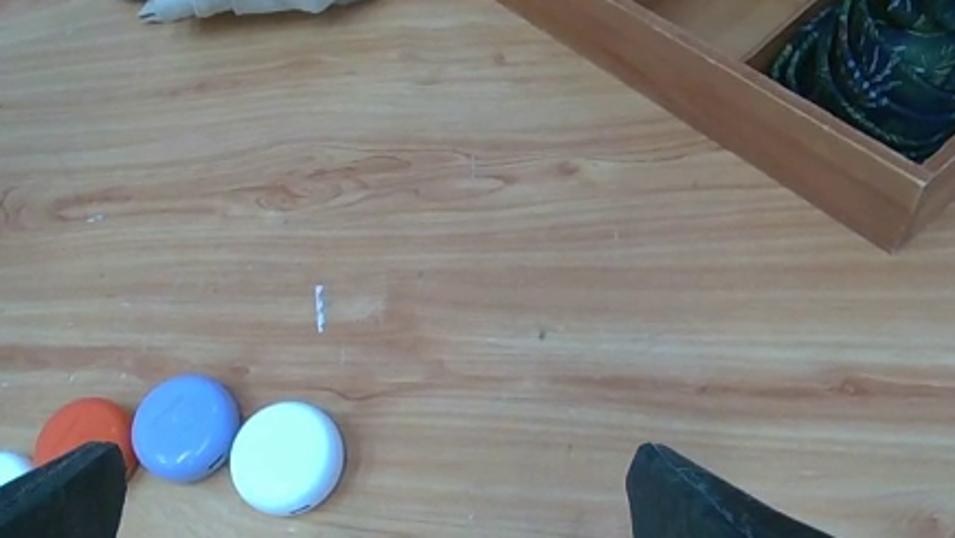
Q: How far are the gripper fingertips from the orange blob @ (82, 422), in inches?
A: I'd put it at 11.0 in.
